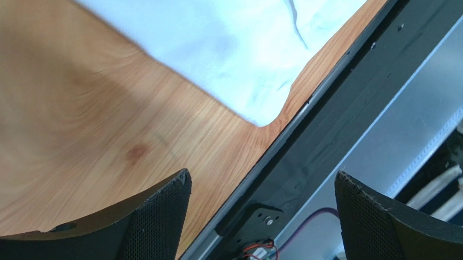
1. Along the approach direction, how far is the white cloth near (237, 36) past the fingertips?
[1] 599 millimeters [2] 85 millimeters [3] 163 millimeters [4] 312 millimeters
2
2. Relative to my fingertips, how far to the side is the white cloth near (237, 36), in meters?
Left by 0.017 meters
